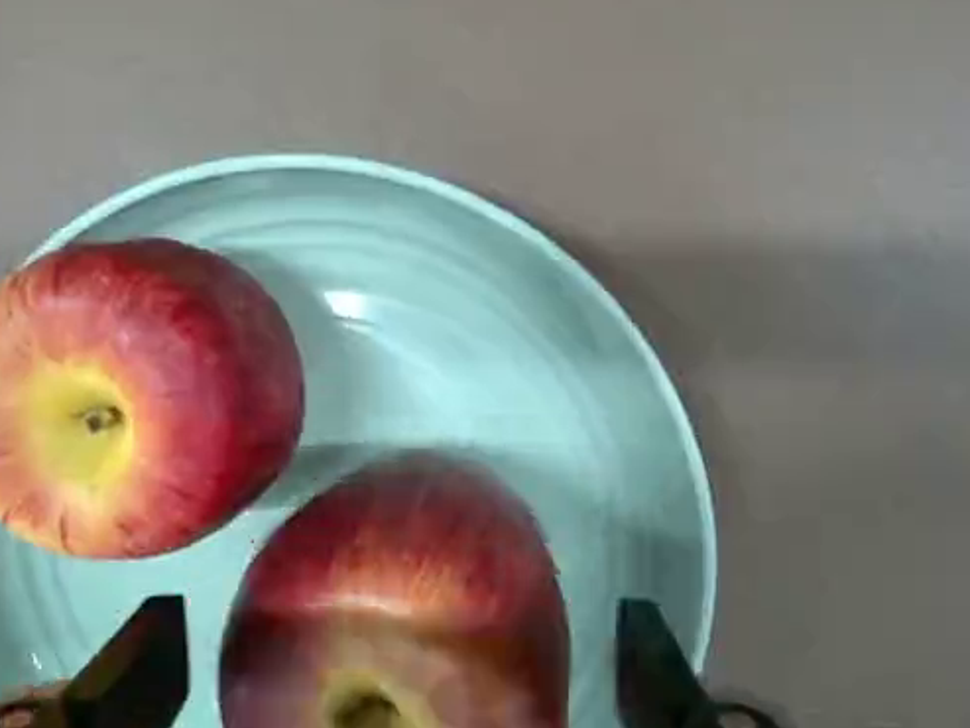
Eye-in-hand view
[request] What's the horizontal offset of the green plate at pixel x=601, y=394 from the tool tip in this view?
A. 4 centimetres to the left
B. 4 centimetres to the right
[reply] B
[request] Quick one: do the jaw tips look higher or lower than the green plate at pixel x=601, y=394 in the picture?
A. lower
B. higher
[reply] A
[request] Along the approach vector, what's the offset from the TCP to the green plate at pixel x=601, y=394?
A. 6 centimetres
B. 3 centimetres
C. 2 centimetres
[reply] B
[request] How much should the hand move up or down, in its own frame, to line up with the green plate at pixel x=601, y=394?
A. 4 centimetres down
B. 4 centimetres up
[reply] B
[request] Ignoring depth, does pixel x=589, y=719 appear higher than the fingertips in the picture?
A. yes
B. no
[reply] B
